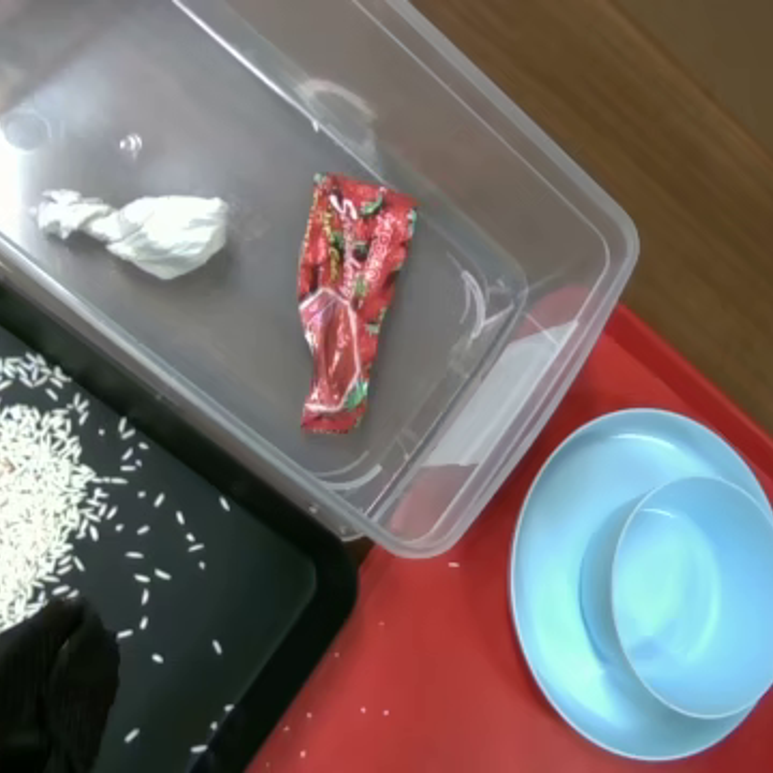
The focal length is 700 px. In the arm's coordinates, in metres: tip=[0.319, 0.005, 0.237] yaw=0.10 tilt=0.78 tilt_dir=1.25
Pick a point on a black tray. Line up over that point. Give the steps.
Black tray: at (267, 600)
Going straight down, the gripper lands at: (242, 580)
Offset right in the image ~ 0.012 m
Offset up in the image ~ -0.009 m
Image right, in the arm's axes = (cos(yaw), sin(yaw)) = (cos(0.10), sin(0.10)) = (0.995, 0.100)
Image up, in the arm's axes = (-sin(yaw), cos(yaw)) = (-0.100, 0.995)
Move = offset right * image right + offset up * image up = 0.012 * (0.995, 0.100) + (-0.009) * (-0.100, 0.995) = (0.013, -0.008) m
Goal = tip + move = (0.319, 0.005) + (0.013, -0.008) = (0.332, -0.003) m
Distance to move = sqrt(0.013**2 + (-0.008)**2) = 0.015 m
Lined up before moving (within 0.02 m)? 0.015 < 0.02, so yes
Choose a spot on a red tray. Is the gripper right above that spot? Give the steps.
Red tray: at (419, 698)
Going straight down, the gripper lands at: (242, 580)
Offset right in the image ~ 0.087 m
Offset up in the image ~ -0.056 m
Image right, in the arm's axes = (cos(yaw), sin(yaw)) = (cos(0.10), sin(0.10)) = (0.995, 0.100)
Image up, in the arm's axes = (-sin(yaw), cos(yaw)) = (-0.100, 0.995)
Move = offset right * image right + offset up * image up = 0.087 * (0.995, 0.100) + (-0.056) * (-0.100, 0.995) = (0.092, -0.047) m
Goal = tip + move = (0.319, 0.005) + (0.092, -0.047) = (0.411, -0.042) m
Distance to move = sqrt(0.092**2 + (-0.047)**2) = 0.103 m
Lined up (within 0.02 m)? 0.103 >= 0.02, so no
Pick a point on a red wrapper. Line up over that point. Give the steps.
Red wrapper: at (363, 215)
Going straight down, the gripper lands at: (242, 580)
Offset right in the image ~ 0.046 m
Offset up in the image ~ 0.183 m
Image right, in the arm's axes = (cos(yaw), sin(yaw)) = (cos(0.10), sin(0.10)) = (0.995, 0.100)
Image up, in the arm's axes = (-sin(yaw), cos(yaw)) = (-0.100, 0.995)
Move = offset right * image right + offset up * image up = 0.046 * (0.995, 0.100) + 0.183 * (-0.100, 0.995) = (0.027, 0.187) m
Goal = tip + move = (0.319, 0.005) + (0.027, 0.187) = (0.346, 0.192) m
Distance to move = sqrt(0.027**2 + 0.187**2) = 0.189 m
Lined up before moving (within 0.02 m)? 0.189 >= 0.02, so no
